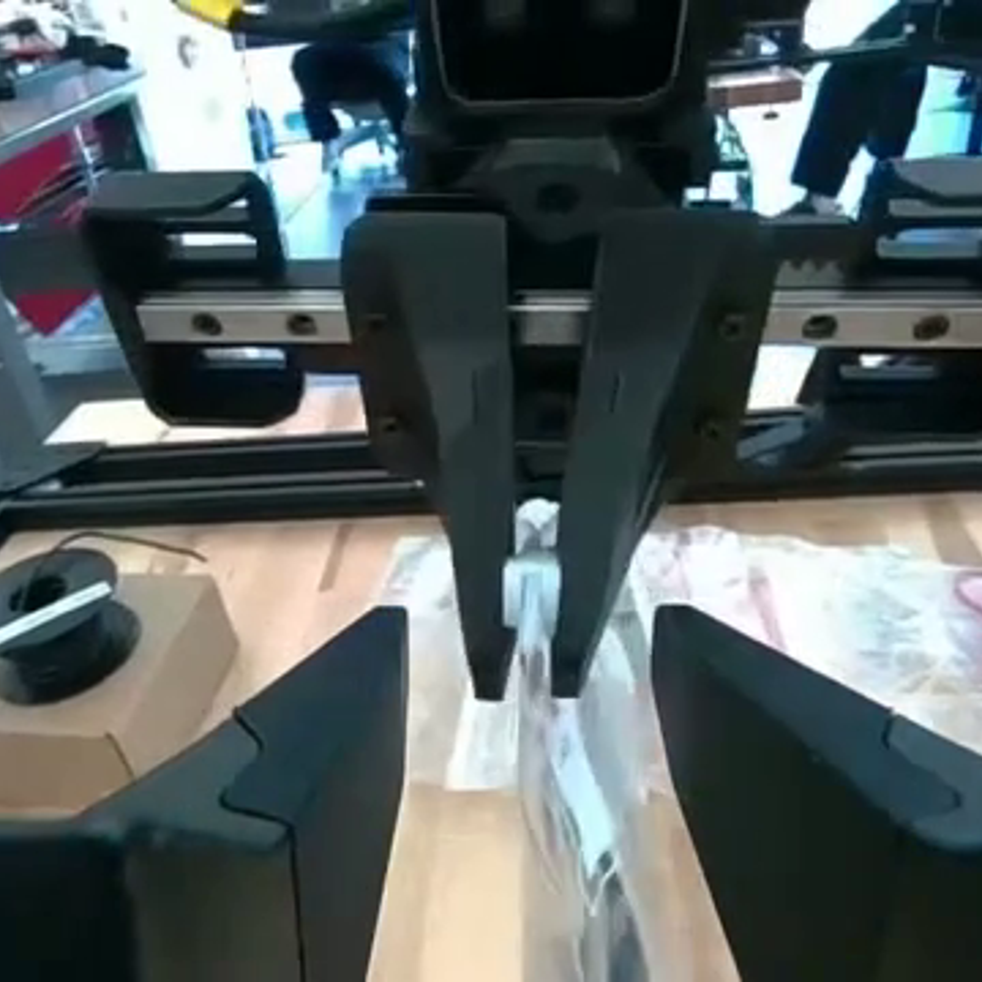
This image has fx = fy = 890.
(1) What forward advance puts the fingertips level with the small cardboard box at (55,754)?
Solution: 8.3 inches
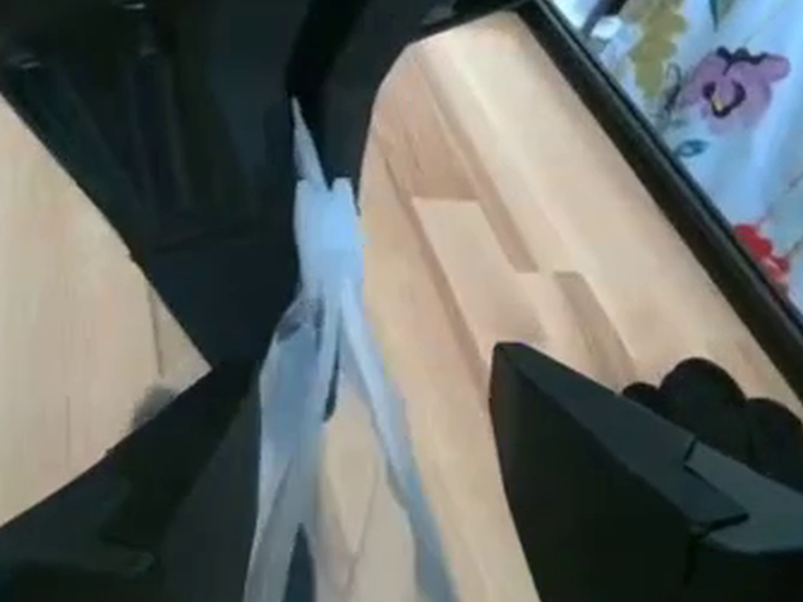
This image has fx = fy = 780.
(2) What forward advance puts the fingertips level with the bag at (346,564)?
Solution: 4.8 inches
